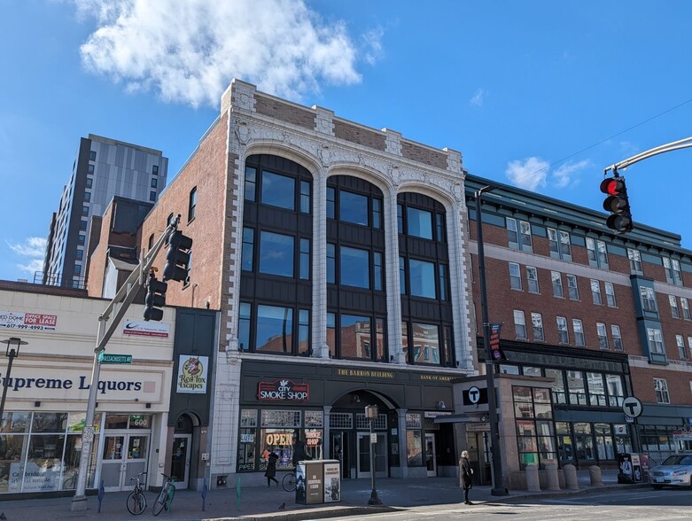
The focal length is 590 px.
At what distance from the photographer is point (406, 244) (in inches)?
1292

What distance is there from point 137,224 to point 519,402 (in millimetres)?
32691

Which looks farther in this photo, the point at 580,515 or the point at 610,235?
the point at 610,235

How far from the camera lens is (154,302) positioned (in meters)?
13.6

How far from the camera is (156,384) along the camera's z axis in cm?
2409

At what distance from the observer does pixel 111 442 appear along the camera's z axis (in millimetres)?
23375

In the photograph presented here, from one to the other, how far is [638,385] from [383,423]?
70.8 ft

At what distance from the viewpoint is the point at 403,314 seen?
31250 millimetres

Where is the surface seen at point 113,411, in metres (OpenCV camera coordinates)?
(-9.29, 6.05, 23.42)

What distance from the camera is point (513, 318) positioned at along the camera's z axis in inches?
1426

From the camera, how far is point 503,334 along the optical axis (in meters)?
35.4

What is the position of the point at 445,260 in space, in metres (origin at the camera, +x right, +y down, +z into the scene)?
(5.78, 0.03, 34.06)

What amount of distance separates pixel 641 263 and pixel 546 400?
77.7ft

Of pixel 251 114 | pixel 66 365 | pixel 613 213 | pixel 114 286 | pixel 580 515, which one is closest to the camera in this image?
pixel 613 213

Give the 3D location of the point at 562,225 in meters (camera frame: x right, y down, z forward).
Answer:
(15.21, -2.46, 41.19)

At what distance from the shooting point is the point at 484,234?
120ft

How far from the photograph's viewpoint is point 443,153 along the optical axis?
35.6 m

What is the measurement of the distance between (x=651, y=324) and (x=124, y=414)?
36.9m

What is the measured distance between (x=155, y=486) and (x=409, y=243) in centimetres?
1783

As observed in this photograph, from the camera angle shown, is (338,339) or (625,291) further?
(625,291)

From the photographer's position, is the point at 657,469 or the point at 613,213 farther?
the point at 657,469

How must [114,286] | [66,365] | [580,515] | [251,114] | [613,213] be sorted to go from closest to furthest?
[613,213] → [580,515] → [66,365] → [251,114] → [114,286]

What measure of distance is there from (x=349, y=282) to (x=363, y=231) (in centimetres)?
301
